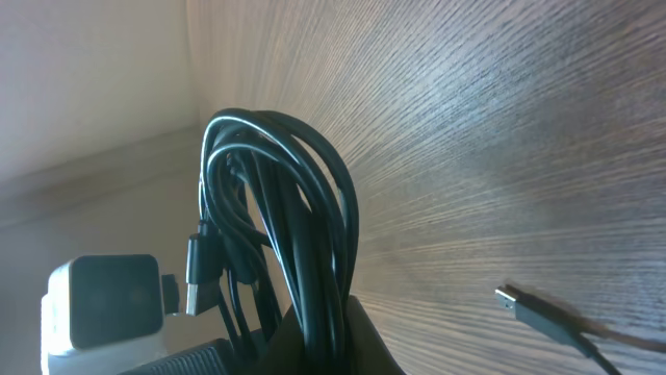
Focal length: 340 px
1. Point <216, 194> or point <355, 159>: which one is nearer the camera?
point <216, 194>
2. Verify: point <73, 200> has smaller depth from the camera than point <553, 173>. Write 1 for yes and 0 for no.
0
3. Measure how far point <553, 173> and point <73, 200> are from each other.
about 39.5 in
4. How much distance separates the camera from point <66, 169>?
about 32.4 in
